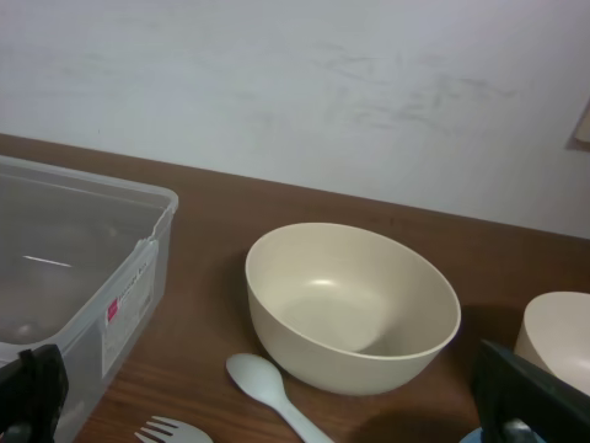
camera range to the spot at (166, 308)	0.347 metres
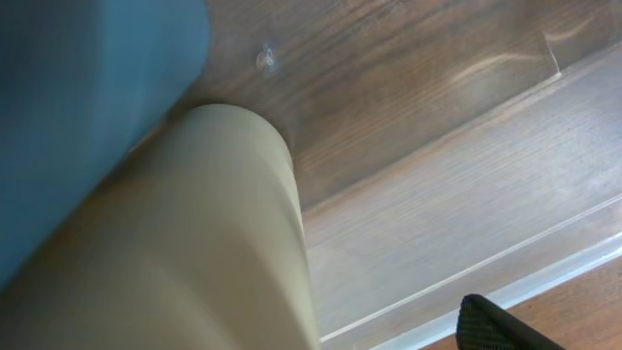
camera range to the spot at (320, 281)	0.236 metres
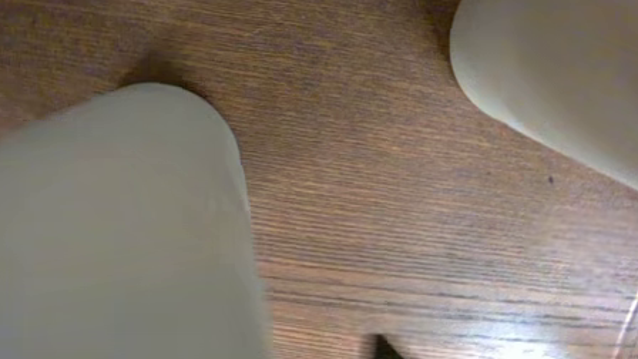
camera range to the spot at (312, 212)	0.210 metres
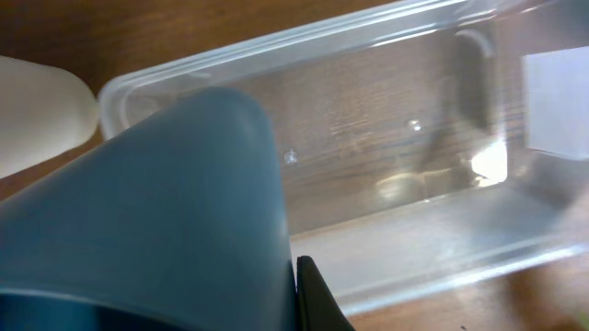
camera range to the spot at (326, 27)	0.162 metres
